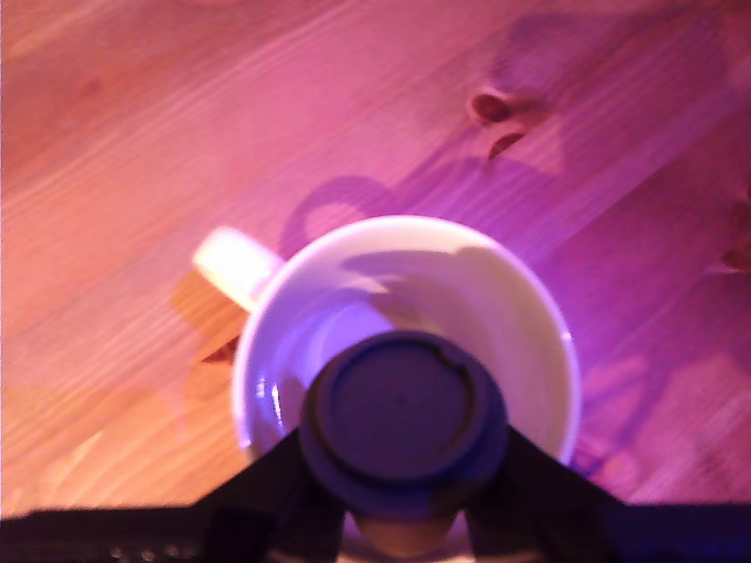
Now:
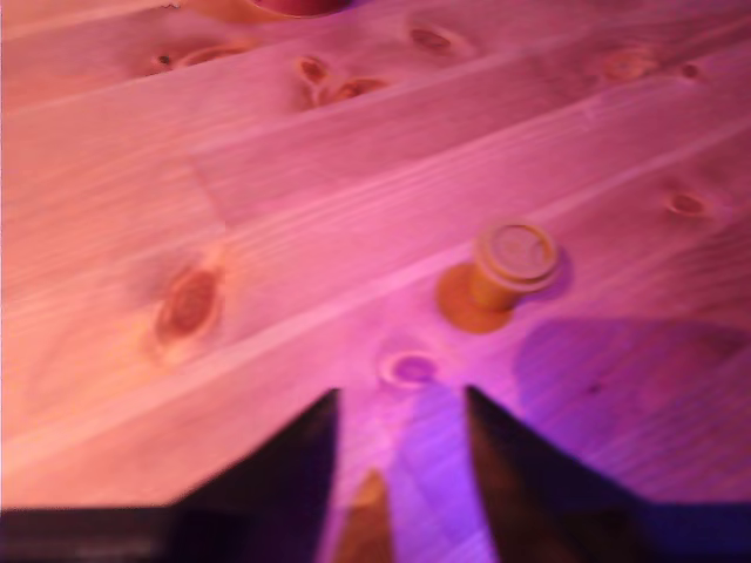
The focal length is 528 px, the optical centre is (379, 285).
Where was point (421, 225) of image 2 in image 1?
out of view
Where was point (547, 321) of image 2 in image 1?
out of view
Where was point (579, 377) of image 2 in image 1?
out of view
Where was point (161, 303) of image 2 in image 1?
out of view
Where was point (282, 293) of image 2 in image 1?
out of view
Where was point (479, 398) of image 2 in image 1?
on the gripper
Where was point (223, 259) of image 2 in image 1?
out of view
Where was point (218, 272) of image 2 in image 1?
out of view
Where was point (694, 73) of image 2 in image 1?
out of view
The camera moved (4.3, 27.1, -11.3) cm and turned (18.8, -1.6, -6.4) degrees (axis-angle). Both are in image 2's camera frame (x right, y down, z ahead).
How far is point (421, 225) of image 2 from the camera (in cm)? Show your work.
Same point in image 1: out of view, so can't triangulate
Depth by eye ≈ 22.3 cm
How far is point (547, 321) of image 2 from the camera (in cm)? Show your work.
Same point in image 1: out of view, so can't triangulate
Depth by eye ≈ 20.9 cm
